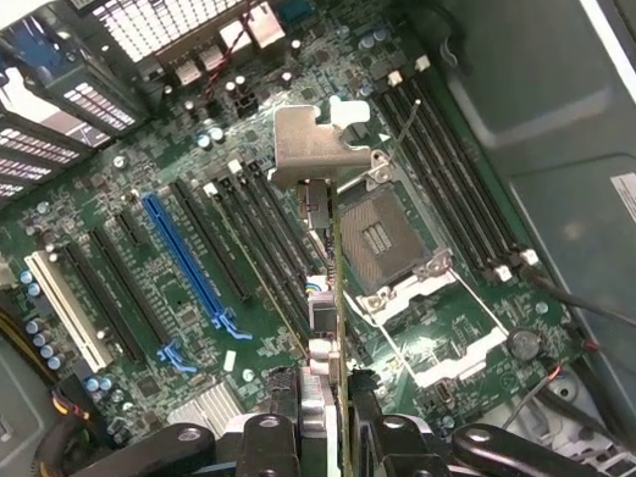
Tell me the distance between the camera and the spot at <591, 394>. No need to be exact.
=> 36 centimetres
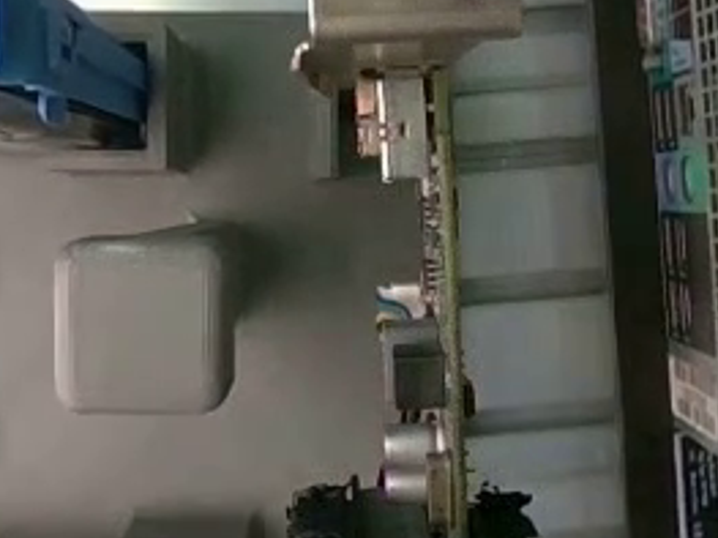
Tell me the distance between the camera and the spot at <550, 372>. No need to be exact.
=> 33 centimetres
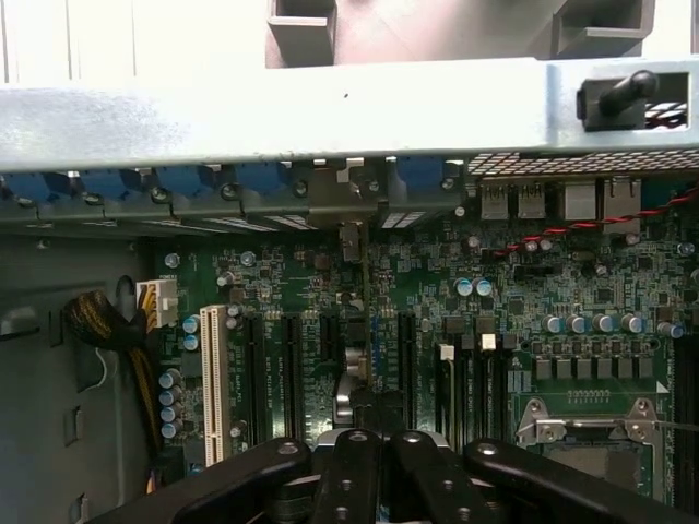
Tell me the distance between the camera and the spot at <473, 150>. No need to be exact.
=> 8 centimetres
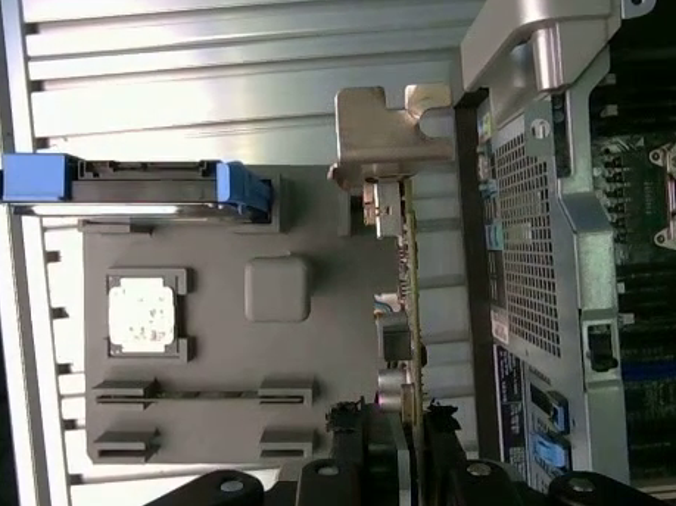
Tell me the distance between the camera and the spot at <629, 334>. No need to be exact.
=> 38 centimetres
